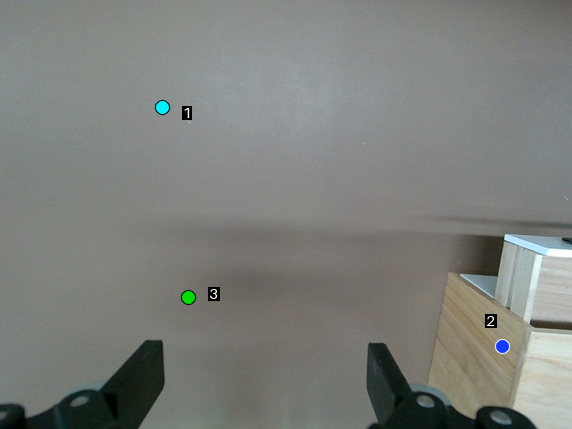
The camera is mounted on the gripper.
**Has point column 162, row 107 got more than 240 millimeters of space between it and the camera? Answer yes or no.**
yes

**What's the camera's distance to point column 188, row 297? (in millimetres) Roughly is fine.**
595 millimeters

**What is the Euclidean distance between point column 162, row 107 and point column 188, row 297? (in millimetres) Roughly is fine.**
314 millimeters

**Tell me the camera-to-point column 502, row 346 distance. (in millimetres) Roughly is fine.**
444 millimeters

